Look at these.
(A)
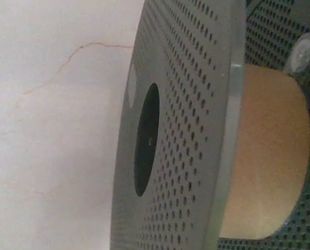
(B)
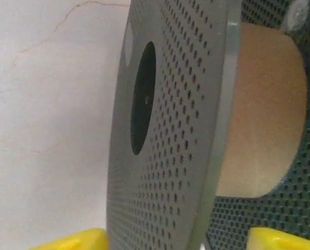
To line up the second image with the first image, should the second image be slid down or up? down
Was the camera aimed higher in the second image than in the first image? no
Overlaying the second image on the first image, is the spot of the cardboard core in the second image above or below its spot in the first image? above
